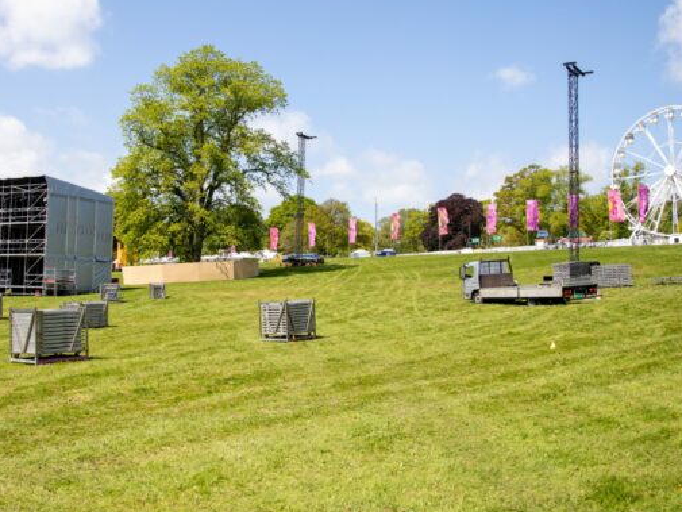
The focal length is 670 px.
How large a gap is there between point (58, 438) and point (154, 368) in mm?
5635

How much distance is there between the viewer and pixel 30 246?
4565 centimetres

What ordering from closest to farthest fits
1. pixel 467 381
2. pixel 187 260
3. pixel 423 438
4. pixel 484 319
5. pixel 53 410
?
1. pixel 423 438
2. pixel 53 410
3. pixel 467 381
4. pixel 484 319
5. pixel 187 260

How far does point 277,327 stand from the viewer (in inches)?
772

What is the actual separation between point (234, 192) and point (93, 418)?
47.4 metres

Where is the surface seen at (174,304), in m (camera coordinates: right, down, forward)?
(-8.35, 2.43, 33.29)

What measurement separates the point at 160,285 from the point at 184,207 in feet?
62.7

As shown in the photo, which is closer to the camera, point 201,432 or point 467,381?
point 201,432

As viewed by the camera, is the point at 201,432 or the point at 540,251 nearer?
the point at 201,432

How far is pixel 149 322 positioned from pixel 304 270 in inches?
1398

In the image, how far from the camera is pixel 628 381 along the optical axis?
12.8 metres

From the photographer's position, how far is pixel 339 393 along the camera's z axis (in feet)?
40.8

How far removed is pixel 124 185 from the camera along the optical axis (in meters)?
53.3

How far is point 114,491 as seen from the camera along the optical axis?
7.38 m

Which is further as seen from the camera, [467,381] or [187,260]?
[187,260]

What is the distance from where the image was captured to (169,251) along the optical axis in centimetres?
5651

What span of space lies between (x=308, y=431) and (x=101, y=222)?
4349cm

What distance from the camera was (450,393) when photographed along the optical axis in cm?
1235

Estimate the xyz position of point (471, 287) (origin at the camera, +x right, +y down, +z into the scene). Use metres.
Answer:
(5.84, 1.38, 30.54)

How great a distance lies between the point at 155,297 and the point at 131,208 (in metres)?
19.0

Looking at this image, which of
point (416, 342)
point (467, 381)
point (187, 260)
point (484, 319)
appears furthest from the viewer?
point (187, 260)

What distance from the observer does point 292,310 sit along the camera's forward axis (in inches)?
776

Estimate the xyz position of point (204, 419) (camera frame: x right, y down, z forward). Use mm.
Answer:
(-2167, 2580, 10583)
